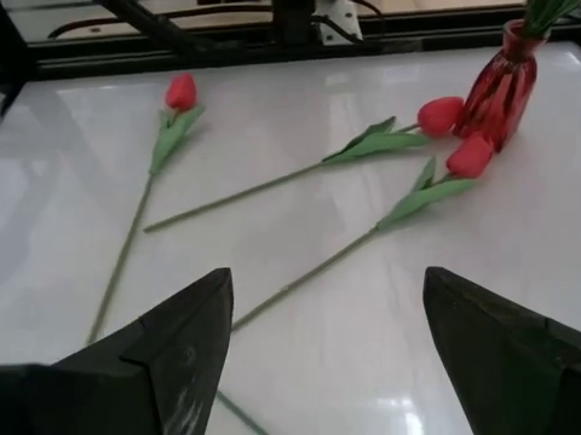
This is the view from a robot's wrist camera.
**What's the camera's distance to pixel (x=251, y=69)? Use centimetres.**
50 centimetres

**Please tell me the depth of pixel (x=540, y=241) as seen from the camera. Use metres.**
0.33 metres

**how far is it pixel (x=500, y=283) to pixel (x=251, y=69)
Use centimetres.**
38 centimetres

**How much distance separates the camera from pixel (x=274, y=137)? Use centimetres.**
42 centimetres

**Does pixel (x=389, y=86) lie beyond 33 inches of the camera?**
no

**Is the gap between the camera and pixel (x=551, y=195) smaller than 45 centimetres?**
yes

